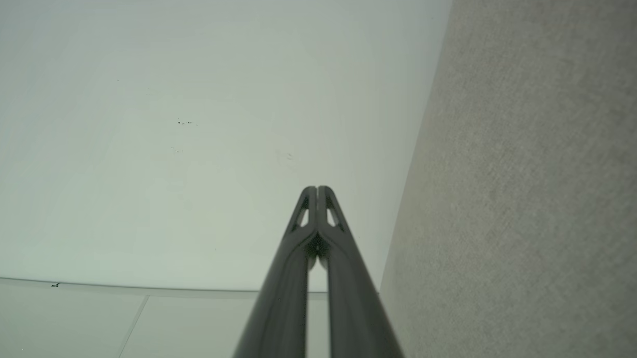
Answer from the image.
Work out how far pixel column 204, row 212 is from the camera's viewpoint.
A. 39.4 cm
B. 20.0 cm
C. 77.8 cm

C.

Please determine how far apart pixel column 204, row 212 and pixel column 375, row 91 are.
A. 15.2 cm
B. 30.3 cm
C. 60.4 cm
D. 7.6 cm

C.

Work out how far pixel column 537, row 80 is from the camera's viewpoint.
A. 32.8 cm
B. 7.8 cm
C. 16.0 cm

C.

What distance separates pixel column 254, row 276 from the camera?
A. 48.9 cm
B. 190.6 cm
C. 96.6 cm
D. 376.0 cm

C.

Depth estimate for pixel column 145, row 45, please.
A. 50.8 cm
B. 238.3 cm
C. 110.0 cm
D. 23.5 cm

A.

